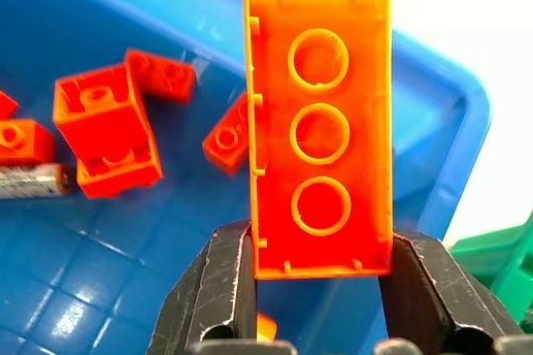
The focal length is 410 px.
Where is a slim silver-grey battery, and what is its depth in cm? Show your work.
Position in the image: (42, 181)
Endpoints: (14, 167), (16, 197)
Apparent size = sqrt((16 - 14)**2 + (197 - 167)**2) = 30 px
Actual size ~ 1.2 cm
Distance = focal length * actual size / apparent size = 410 * 1.2 / 30 = 16.4 cm
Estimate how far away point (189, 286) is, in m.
0.070
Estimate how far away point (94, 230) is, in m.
0.174
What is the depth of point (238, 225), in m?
0.086
